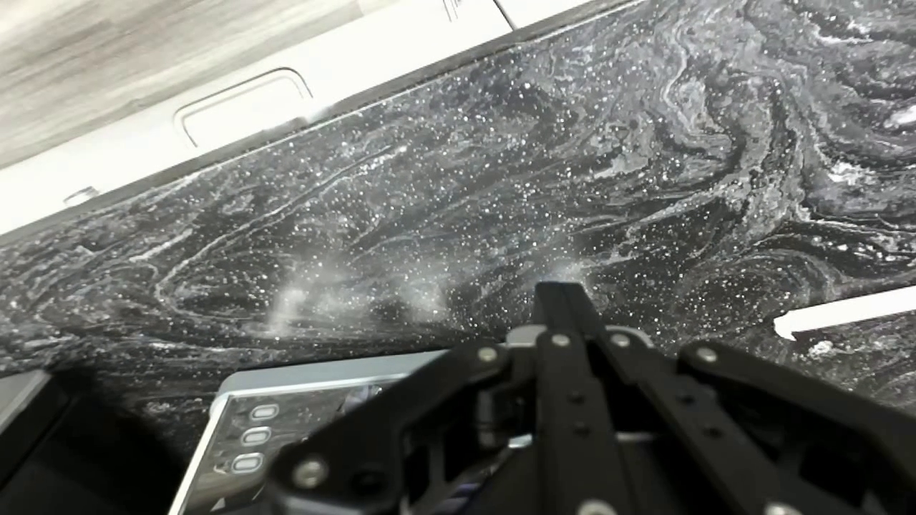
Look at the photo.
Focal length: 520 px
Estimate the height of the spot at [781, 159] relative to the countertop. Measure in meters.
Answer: It's 0.000 m up.
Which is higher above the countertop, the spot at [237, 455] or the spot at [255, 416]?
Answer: It's the spot at [237, 455].
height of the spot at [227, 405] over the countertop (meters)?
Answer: Its height is 0.035 m.
